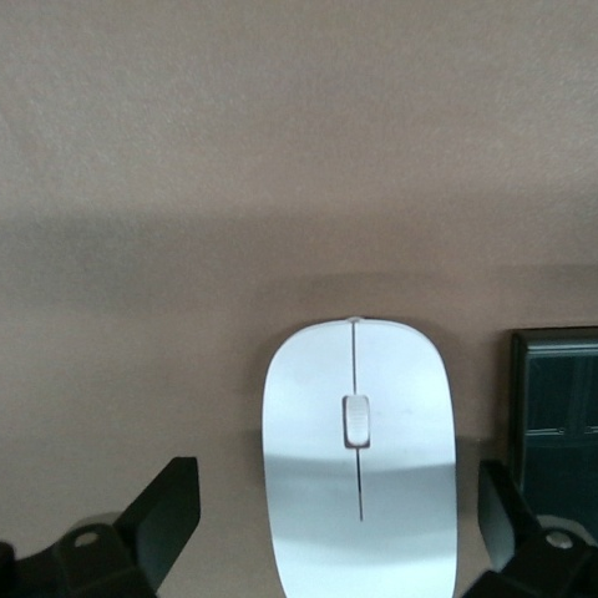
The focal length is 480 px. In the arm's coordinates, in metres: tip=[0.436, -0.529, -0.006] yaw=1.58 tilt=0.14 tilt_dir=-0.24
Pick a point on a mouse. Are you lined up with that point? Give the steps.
Mouse: pixel (360, 447)
Going straight down, the gripper lands at: (338, 486)
Offset right in the picture ≈ 0.009 m
Offset up in the picture ≈ 0.028 m
Picture right, in the arm's axes = (cos(yaw), sin(yaw)) = (cos(1.58), sin(1.58)) = (-0.009, 1.000)
Picture up, in the arm's axes = (-sin(yaw), cos(yaw)) = (-1.000, -0.009)
Move = offset right * picture right + offset up * picture up = 0.009 * (-0.009, 1.000) + 0.028 * (-1.000, -0.009) = (-0.028, 0.009) m
Target = tip + move = (0.436, -0.529) + (-0.028, 0.009) = (0.408, -0.520) m
Distance to move = sqrt((-0.028)^2 + 0.009^2) = 0.029 m
Lined up (within 0.02 m)? 0.029 >= 0.02, so no
